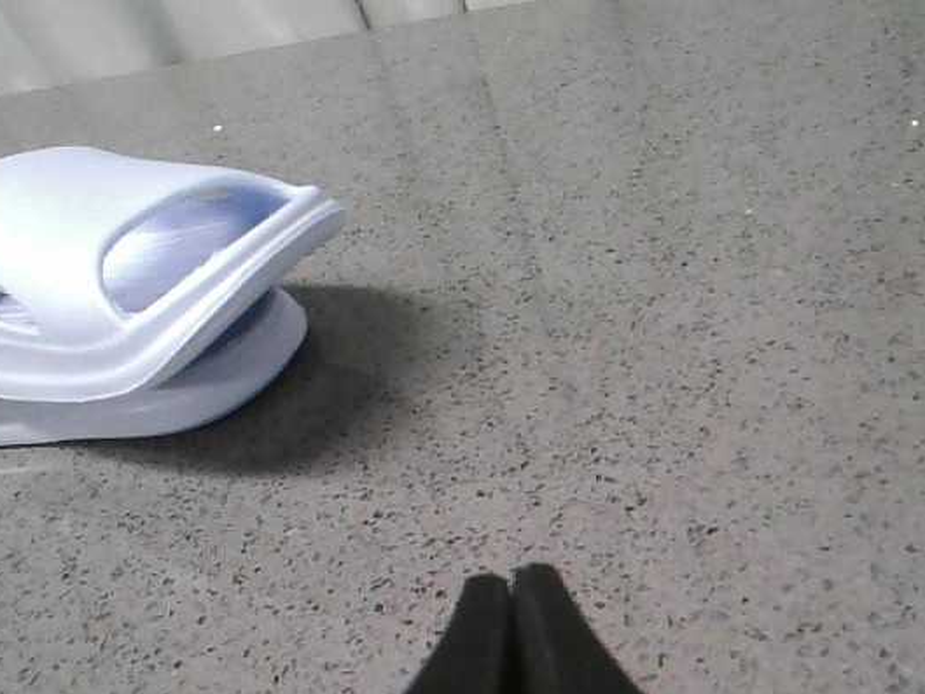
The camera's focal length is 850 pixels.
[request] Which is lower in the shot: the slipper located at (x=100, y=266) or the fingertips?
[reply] the fingertips
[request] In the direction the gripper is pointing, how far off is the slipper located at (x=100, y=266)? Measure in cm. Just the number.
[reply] 14.0
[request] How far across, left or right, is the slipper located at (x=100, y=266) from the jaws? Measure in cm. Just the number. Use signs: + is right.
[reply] -11.3
